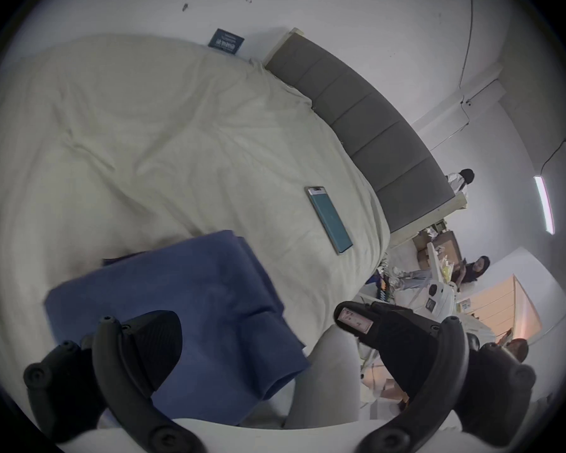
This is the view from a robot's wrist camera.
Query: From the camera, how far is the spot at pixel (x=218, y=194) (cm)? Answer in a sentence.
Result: The camera sees the spot at pixel (x=218, y=194) at a depth of 24.2 cm.
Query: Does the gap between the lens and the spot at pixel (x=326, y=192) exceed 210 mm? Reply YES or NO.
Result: YES.
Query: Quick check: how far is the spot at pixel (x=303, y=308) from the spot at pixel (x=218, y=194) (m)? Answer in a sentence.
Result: A string stretched from the spot at pixel (x=303, y=308) to the spot at pixel (x=218, y=194) would measure 0.210 m.
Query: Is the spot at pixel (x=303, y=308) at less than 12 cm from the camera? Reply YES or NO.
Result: NO.
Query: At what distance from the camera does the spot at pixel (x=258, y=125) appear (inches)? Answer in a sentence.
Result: In camera coordinates, the spot at pixel (x=258, y=125) has a depth of 15.0 in.
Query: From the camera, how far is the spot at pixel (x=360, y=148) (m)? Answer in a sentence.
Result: The depth of the spot at pixel (x=360, y=148) is 0.594 m.
